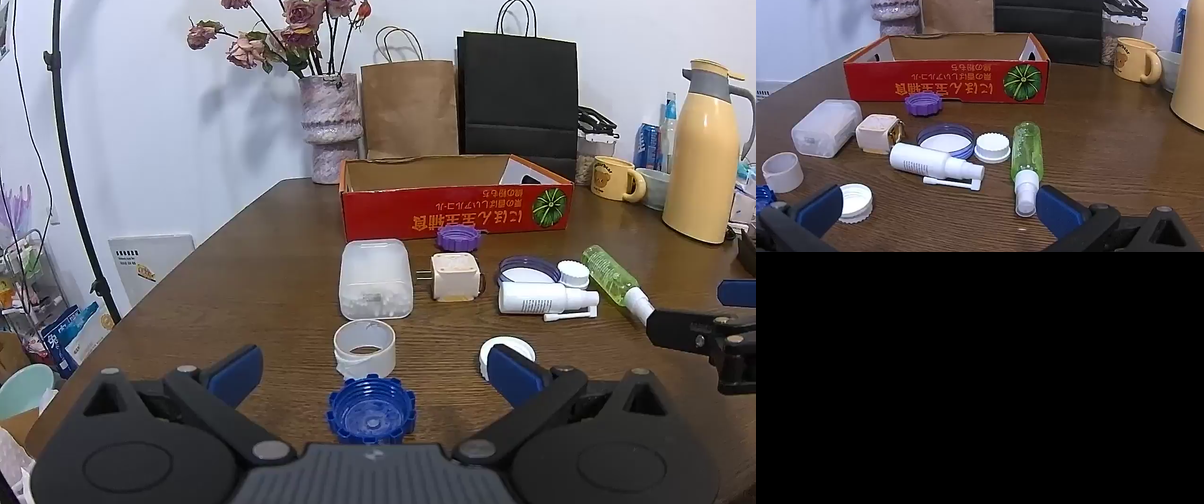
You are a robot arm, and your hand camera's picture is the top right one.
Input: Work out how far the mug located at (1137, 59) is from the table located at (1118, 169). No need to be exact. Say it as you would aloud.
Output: Thirty-five centimetres.
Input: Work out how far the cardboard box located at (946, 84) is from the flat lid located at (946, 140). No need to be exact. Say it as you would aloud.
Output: Twelve centimetres.
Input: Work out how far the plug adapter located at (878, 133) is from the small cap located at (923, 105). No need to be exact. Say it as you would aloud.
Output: Ten centimetres.
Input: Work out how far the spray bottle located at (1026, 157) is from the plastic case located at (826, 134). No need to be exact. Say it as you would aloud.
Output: Twenty-three centimetres.
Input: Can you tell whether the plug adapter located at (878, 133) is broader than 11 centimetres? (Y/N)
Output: N.
